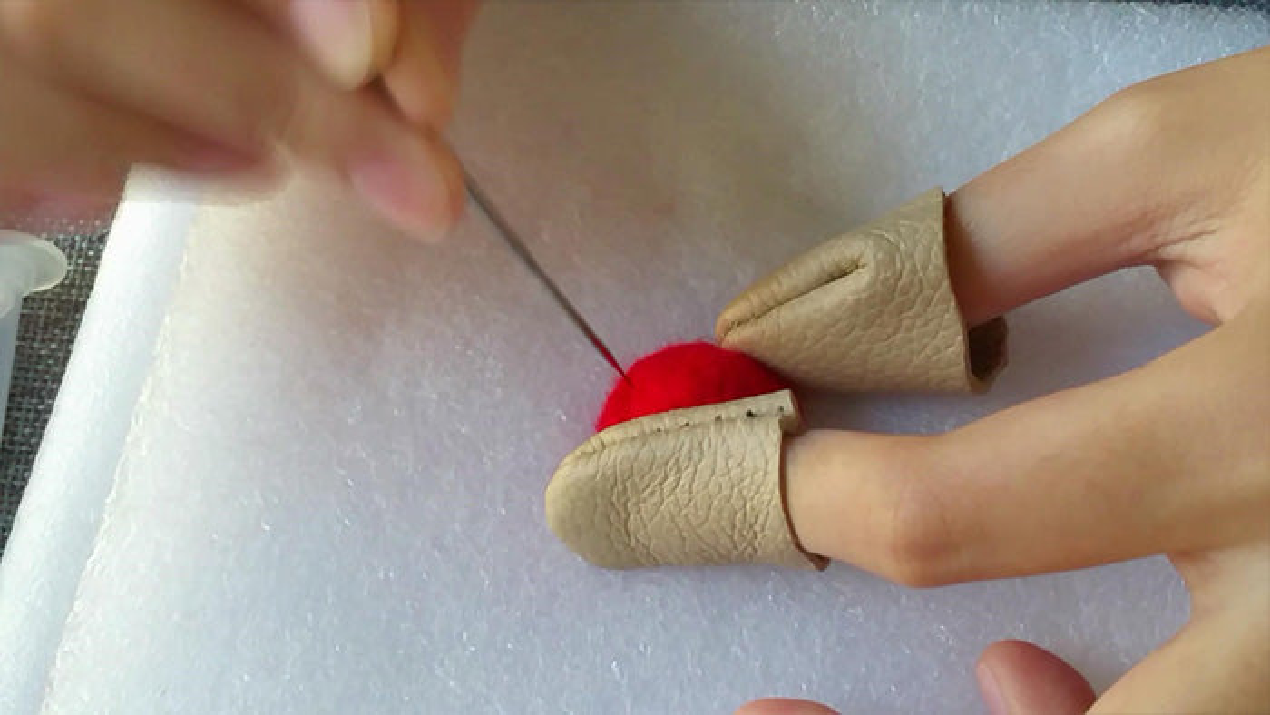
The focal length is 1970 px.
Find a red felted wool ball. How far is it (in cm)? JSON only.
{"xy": [684, 381], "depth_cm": 23.7}
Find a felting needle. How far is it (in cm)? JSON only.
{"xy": [537, 271], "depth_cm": 23.9}
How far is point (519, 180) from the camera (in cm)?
25.9
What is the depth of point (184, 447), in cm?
24.7
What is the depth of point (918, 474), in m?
0.209
